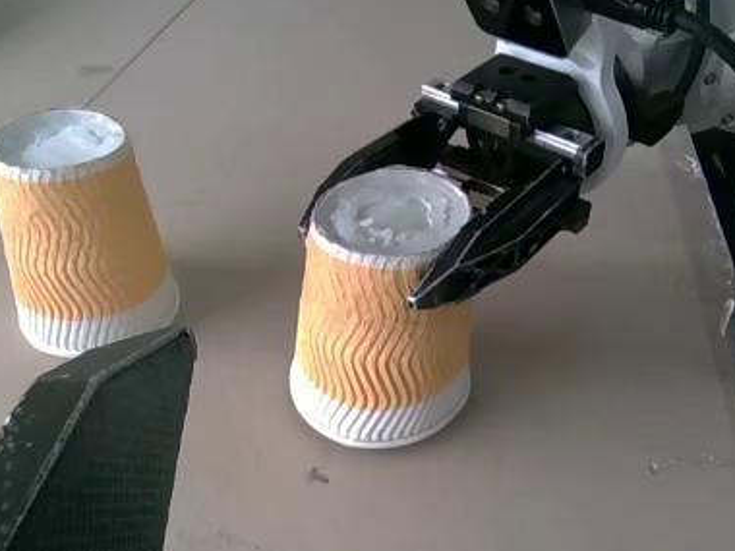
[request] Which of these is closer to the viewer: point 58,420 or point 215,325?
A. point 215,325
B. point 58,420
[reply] B.
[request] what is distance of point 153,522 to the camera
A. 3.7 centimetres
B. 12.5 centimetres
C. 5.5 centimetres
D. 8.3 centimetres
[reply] D.
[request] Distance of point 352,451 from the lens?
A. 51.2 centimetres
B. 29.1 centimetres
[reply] B.
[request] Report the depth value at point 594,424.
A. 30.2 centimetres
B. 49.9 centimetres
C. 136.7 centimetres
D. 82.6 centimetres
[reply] A.
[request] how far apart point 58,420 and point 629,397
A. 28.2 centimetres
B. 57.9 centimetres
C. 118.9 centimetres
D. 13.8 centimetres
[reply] A.
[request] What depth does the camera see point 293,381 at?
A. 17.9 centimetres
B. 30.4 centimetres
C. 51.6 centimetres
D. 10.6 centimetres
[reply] B.
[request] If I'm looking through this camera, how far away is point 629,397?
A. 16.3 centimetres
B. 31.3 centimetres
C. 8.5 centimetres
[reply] B.
